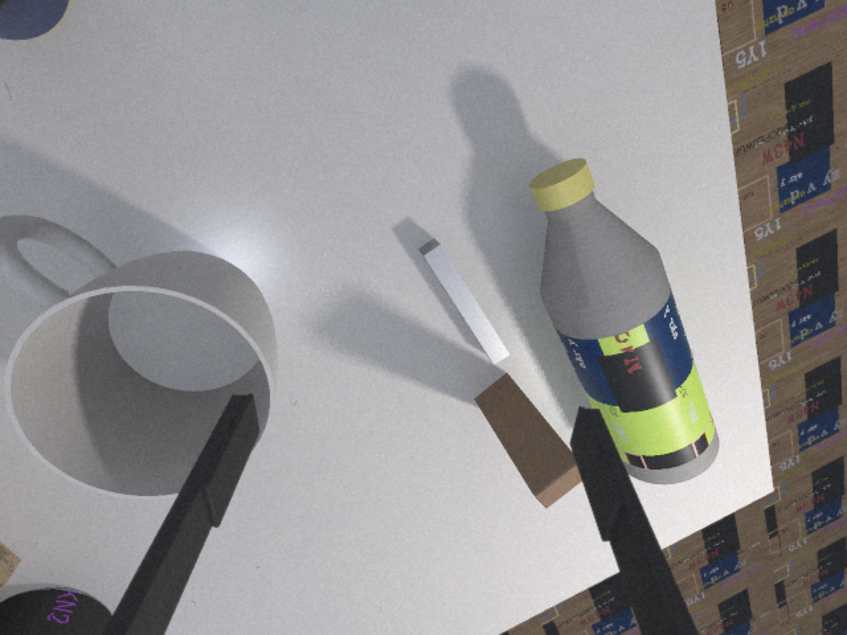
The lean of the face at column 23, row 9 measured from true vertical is 0 deg.
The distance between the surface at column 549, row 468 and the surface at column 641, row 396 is 2.9 inches.
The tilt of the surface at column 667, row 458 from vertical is 66 deg.
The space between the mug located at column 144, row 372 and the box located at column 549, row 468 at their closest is 5.1 inches.
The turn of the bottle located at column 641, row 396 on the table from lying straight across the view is 61 deg.
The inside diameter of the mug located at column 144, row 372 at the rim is 3.6 inches.
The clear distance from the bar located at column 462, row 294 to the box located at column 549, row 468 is 0.8 inches.
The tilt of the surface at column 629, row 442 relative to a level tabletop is 56 deg.
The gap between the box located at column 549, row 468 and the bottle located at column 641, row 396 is 1.3 inches.
